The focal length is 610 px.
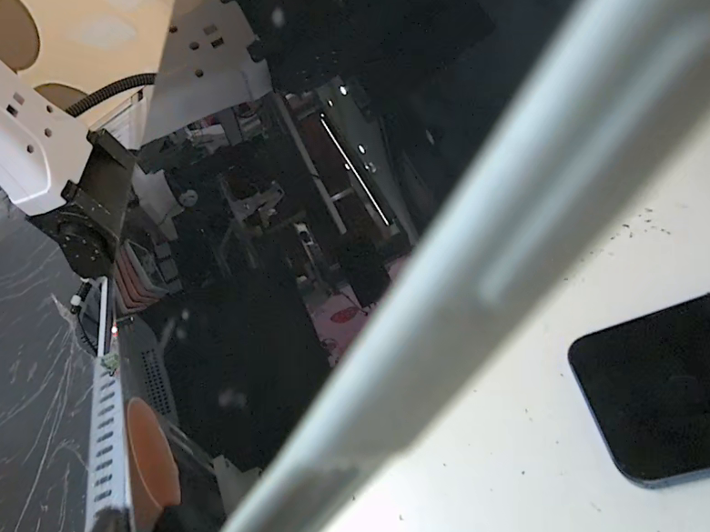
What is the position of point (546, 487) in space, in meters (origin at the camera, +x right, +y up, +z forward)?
(0.083, -0.097, 0.344)

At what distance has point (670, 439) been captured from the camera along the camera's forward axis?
0.332 metres

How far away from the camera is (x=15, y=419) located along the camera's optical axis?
53.0cm

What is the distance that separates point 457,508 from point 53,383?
368 mm

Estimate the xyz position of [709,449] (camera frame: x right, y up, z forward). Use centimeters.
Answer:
(14.1, -7.0, 32.4)

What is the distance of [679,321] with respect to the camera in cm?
35.3

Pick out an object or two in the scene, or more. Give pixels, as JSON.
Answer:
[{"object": "pale phone case", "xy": [613, 115]}]

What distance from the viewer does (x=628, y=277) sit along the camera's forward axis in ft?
1.233

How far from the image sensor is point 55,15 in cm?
61.5

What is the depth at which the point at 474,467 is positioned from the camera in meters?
0.361

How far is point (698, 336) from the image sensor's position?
0.347m

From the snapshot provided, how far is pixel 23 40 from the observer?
24.44 inches

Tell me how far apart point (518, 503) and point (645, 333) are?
0.099 meters
